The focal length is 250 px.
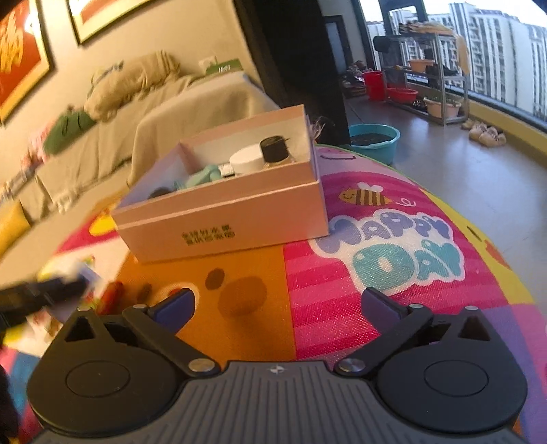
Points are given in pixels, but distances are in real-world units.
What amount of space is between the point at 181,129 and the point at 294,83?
1.894 feet

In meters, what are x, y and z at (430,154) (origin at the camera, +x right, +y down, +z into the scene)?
(0.966, -0.481, 1.339)

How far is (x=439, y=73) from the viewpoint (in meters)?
1.362

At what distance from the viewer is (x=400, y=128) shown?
1.718 metres

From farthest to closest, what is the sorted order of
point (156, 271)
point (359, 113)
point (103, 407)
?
1. point (359, 113)
2. point (156, 271)
3. point (103, 407)

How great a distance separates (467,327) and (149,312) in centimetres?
11.8

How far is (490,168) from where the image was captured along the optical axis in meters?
1.068

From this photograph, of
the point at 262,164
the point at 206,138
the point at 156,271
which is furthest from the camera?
the point at 206,138

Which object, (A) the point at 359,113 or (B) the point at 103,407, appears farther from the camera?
(A) the point at 359,113

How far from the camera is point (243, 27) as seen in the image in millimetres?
599

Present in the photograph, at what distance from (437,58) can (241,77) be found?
5.948 feet

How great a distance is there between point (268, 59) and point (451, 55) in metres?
1.797

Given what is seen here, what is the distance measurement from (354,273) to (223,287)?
0.330ft

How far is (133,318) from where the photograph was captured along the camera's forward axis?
2.91 inches

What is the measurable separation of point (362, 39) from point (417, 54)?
1.372 meters

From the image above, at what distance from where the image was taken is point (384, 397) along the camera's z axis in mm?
43

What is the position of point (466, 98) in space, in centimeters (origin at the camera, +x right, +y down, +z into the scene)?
(157.8, -110.4, 146.6)

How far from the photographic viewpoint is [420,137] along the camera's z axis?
1.536 metres

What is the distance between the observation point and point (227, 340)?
157 mm

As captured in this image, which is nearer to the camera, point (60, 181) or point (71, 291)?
point (71, 291)

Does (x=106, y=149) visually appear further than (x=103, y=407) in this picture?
Yes

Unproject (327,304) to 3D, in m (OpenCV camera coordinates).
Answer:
(0.033, 0.048, 0.160)

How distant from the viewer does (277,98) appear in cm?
81.9
